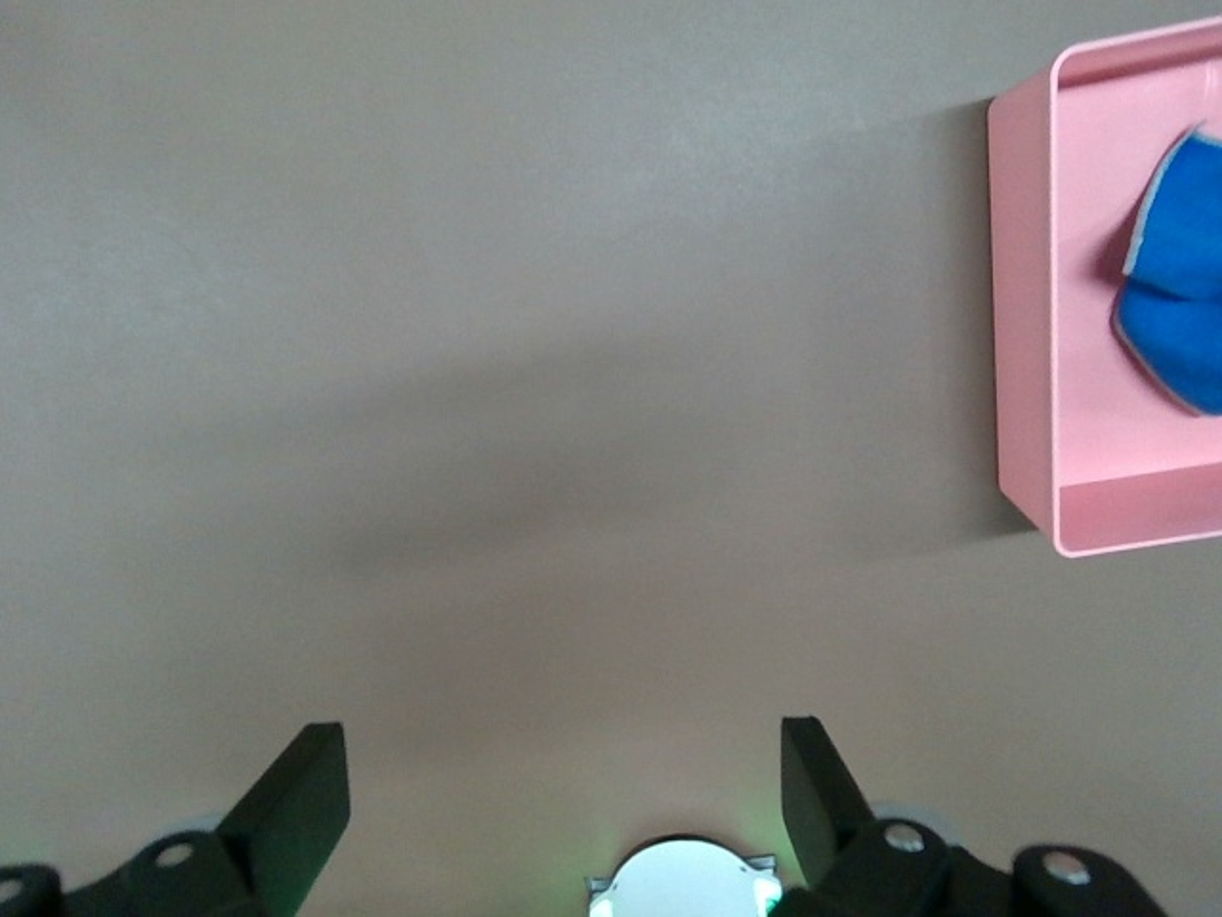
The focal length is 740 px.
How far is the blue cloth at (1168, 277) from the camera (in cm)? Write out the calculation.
Real size ~ 17.0 cm
Opposite edges: (1168, 151), (1168, 390)
Size in the image = 390 - 151 = 239 px
Distance from the camera = focal length * real size / size in the image = 740 * 17.0 / 239 = 52.6 cm
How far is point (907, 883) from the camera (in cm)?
9.4
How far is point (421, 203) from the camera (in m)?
0.546
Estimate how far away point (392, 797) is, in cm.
70.4
